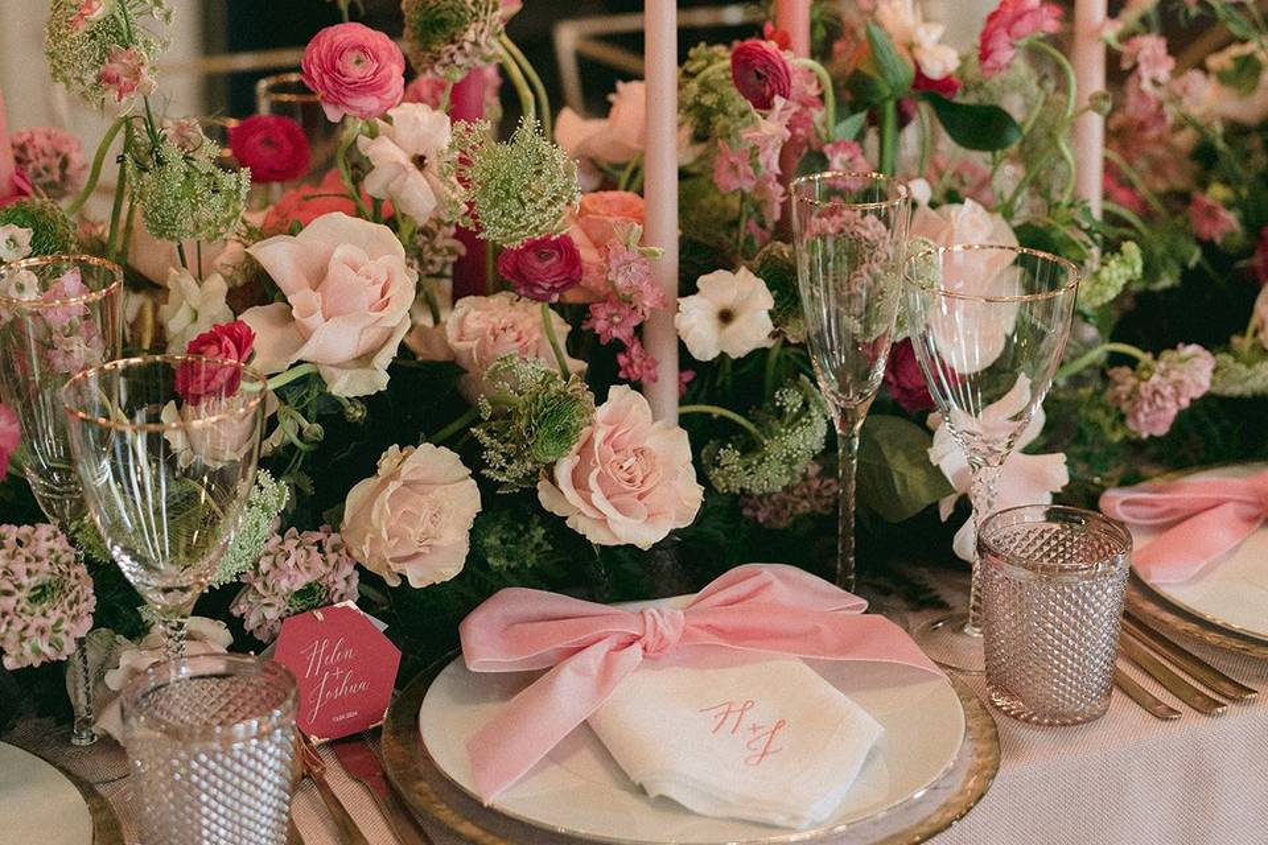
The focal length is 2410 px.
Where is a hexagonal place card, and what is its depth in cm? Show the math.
Position in the image: (338, 670)
Edge pixels: (321, 608), (355, 733)
Span in pixels = sqrt((355 - 321)**2 + (733 - 608)**2) = 130 px
True span ~ 6.2 cm
Distance = focal length * true span / span in pixels = 2410 * 6.2 / 130 = 114.9 cm
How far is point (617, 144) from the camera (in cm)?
141.2
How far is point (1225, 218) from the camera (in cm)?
154.9
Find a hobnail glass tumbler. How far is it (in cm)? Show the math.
Position in the image: (1052, 610)
Edge pixels: (1049, 724), (1054, 507)
Span in pixels = sqrt((1054 - 1049)**2 + (724 - 507)**2) = 217 px
True span ~ 10.5 cm
Distance = focal length * true span / span in pixels = 2410 * 10.5 / 217 = 116.6 cm
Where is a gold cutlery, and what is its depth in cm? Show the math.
Position in the image: (1188, 660)
Edge pixels: (1123, 618), (1250, 699)
Span in pixels = sqrt((1250 - 1123)**2 + (699 - 618)**2) = 151 px
True span ~ 7.7 cm
Distance = focal length * true span / span in pixels = 2410 * 7.7 / 151 = 122.9 cm
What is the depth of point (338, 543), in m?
1.183
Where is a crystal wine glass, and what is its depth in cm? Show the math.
Position in the image: (984, 375)
Edge pixels: (956, 668), (996, 248)
Span in pixels = sqrt((996 - 956)**2 + (668 - 248)**2) = 422 px
True span ~ 21.1 cm
Distance = focal length * true span / span in pixels = 2410 * 21.1 / 422 = 120.5 cm
